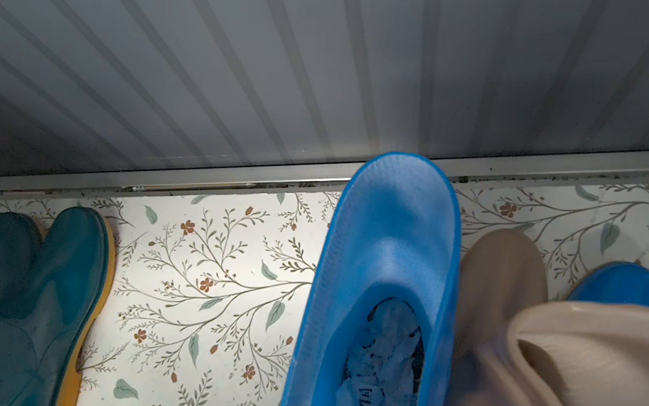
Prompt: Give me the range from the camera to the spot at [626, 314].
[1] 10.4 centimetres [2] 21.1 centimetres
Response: 1

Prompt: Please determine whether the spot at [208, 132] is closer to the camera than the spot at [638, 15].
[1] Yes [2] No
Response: 2

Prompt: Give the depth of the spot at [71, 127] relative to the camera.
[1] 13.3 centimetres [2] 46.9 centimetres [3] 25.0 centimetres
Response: 2

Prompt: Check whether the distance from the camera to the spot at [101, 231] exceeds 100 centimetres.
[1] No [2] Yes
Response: 1

